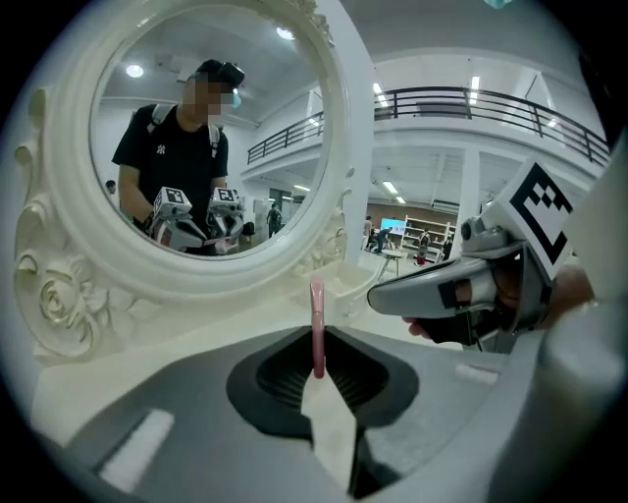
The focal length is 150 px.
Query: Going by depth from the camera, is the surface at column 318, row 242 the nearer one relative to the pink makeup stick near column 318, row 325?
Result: no
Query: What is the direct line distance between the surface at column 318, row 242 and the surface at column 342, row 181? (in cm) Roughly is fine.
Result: Roughly 17 cm.
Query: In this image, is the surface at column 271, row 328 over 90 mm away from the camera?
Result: yes
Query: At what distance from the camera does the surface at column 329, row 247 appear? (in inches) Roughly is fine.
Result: 14 in.
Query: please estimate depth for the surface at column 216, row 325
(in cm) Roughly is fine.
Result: Roughly 20 cm.
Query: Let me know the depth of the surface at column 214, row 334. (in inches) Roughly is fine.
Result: Estimated at 7 in.
